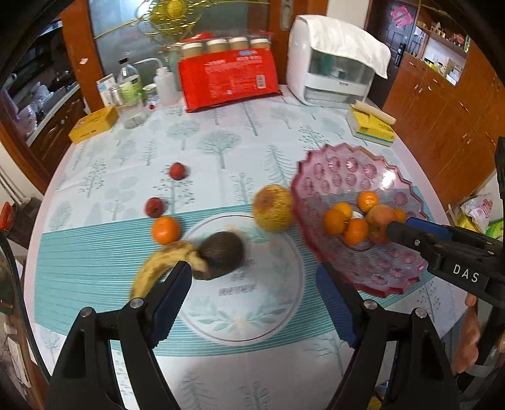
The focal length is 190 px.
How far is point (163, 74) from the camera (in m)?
0.418
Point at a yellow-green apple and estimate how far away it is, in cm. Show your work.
Pixel: (272, 207)
Edges: (271, 184), (273, 232)
Span in the image = √((273 - 271)² + (232 - 184)²) = 48 px
Actual span ≈ 7.0 cm
Depth = focal length · actual span / span in the image = 190 · 7.0 / 48 = 27.7 cm
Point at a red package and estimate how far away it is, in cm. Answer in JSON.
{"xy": [228, 79], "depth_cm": 42.7}
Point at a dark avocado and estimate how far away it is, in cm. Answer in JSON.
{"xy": [220, 254], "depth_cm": 23.6}
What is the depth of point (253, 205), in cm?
28.5
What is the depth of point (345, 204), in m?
0.298
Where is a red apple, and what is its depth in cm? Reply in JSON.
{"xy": [380, 224], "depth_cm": 25.6}
